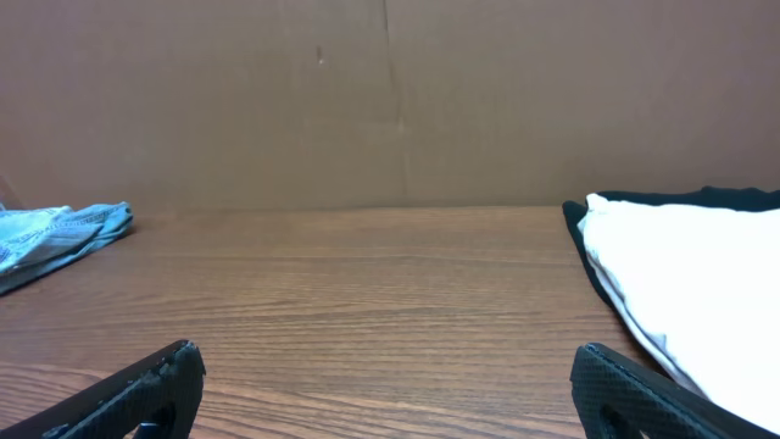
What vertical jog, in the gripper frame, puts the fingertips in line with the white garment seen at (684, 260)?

Down 12.3 cm

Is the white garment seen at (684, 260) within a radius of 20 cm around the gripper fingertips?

No

